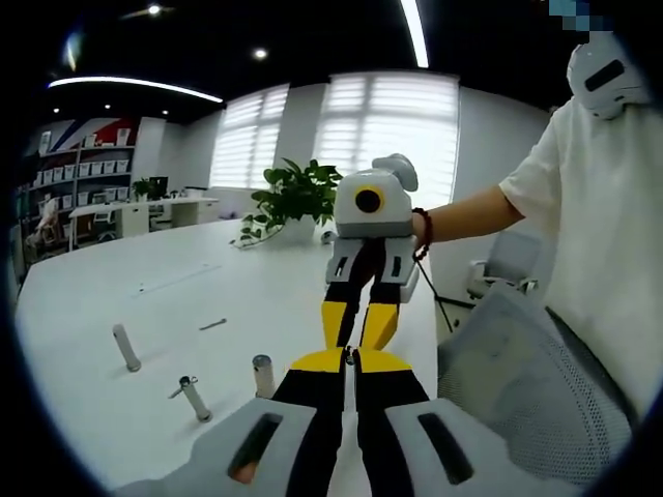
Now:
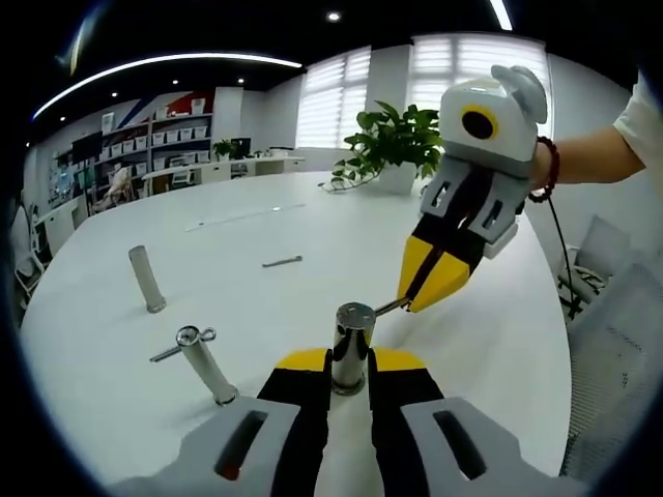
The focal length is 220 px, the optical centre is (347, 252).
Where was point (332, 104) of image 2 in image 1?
[246, 142]
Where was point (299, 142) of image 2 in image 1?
[213, 181]
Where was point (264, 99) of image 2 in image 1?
[184, 134]
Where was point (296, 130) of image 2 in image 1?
[211, 169]
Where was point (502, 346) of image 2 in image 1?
hidden
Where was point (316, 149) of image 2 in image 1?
[228, 189]
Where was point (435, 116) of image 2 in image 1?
[333, 171]
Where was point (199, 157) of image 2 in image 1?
[119, 194]
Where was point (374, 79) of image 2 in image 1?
[288, 117]
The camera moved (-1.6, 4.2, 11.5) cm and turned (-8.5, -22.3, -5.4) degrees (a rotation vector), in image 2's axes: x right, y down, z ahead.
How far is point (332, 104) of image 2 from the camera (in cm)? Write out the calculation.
Match in image 1: (246, 142)
Lens distortion: too large to triangulate
Depth ≈ 305.5 cm
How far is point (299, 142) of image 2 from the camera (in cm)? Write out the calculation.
Match in image 1: (213, 181)
Lens distortion: too large to triangulate
Depth ≈ 385.2 cm
